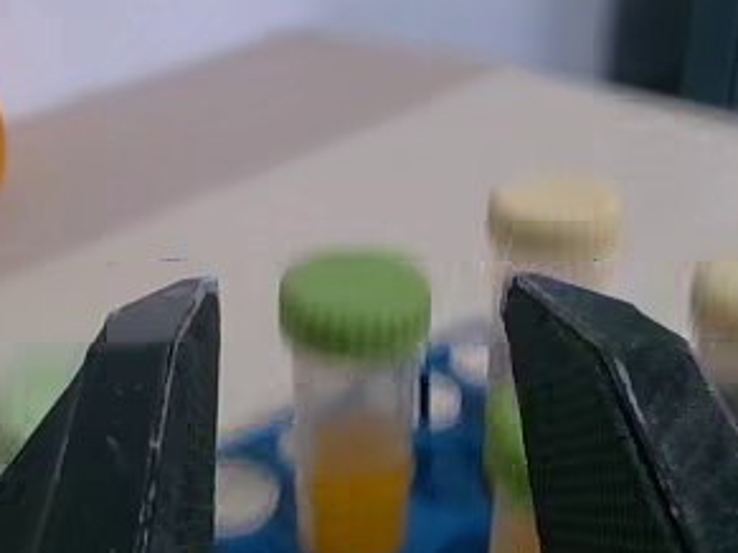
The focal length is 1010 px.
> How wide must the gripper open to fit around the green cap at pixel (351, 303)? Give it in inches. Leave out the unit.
1.3
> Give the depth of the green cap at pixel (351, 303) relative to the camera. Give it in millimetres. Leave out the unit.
214
